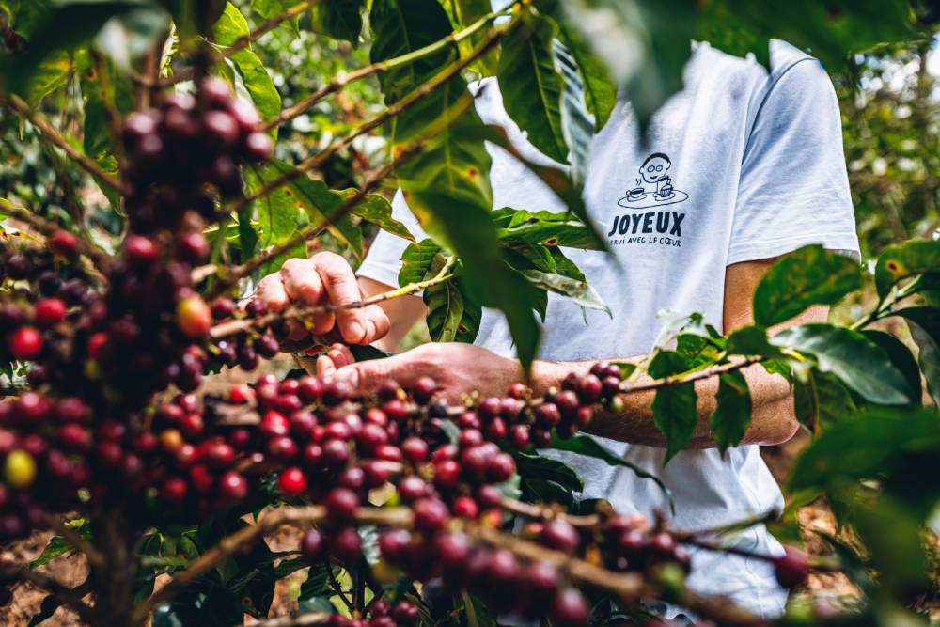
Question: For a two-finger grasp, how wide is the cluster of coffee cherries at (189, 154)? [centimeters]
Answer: Looks like 6.6 cm.

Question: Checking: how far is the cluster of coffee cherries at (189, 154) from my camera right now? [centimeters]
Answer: I'd estimate 44.1 cm.

